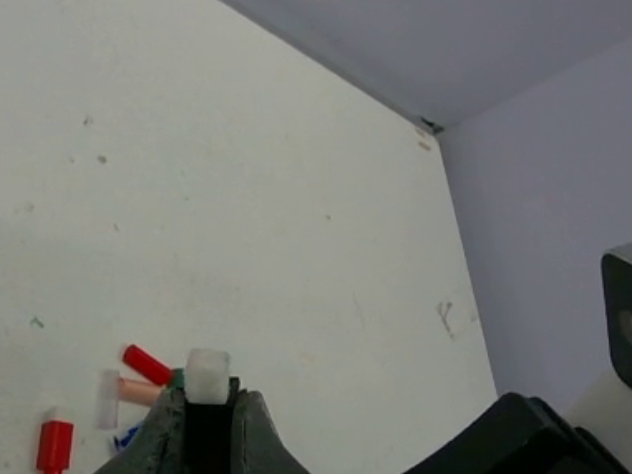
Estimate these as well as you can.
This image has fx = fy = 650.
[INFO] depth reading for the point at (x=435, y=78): 85 cm
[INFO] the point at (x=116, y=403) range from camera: 35 cm
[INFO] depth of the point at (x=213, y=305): 45 cm
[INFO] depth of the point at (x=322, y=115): 67 cm
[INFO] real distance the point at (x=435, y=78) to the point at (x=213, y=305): 52 cm
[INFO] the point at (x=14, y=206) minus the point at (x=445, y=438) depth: -29 cm
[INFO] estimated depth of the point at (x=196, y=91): 52 cm
